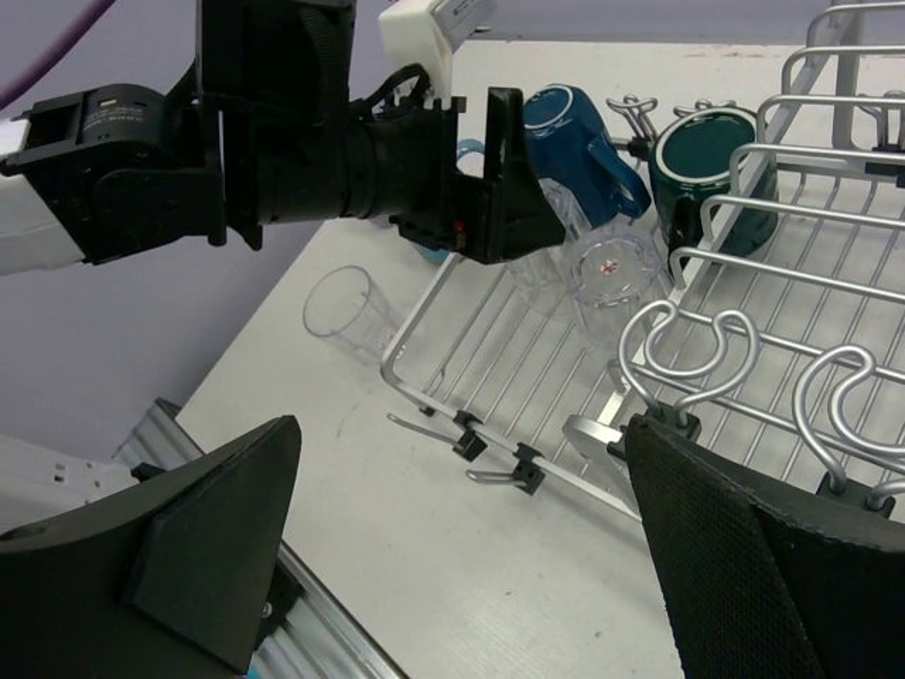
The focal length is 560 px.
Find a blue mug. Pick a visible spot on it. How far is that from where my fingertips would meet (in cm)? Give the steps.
Where the fingertips would meet: at (458, 415), depth ≈ 14.9 cm
Blue mug: at (573, 152), depth ≈ 43.5 cm
Ahead = object depth - fingertip depth = 43.5 - 14.9 = 28.6 cm
Right of the fingertips ≈ 8.7 cm
Down from the fingertips ≈ -17.2 cm
Straight-line distance = sqrt(ahead^2 + right^2 + down^2) = sqrt(28.6^2 + 8.7^2 + (-17.2)^2) = 34.5 cm
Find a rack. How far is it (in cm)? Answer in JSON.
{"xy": [806, 318], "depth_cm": 42.8}
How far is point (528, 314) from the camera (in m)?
0.55
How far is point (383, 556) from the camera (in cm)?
49.6
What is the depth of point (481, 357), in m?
0.55
